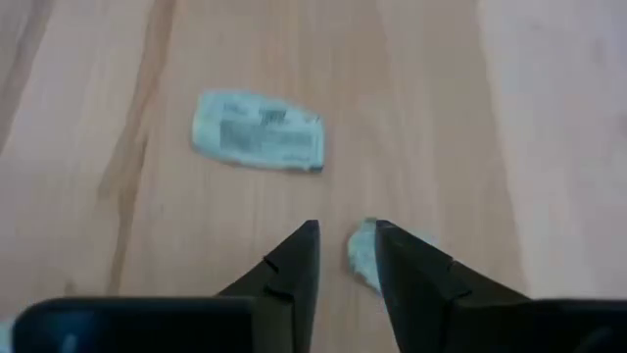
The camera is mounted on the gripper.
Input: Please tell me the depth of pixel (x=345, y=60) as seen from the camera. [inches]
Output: 6.9 inches
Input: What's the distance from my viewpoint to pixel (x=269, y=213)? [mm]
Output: 138 millimetres
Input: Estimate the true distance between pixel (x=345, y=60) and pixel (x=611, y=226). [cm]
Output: 19.3 centimetres
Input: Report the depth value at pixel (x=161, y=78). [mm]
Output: 143 millimetres
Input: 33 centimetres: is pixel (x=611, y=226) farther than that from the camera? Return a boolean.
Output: False
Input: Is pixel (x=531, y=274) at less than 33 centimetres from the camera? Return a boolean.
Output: True
